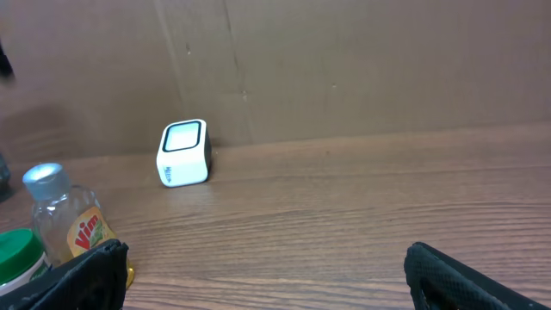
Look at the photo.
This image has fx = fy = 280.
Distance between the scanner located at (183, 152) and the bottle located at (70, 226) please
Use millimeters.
254 mm
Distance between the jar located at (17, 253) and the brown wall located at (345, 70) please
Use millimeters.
559 mm
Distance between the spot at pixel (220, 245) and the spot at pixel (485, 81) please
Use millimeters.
563 mm
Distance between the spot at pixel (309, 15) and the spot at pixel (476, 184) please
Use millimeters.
399 mm
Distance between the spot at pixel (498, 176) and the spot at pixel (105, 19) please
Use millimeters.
778 mm
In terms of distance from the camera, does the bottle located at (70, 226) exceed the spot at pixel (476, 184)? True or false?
False
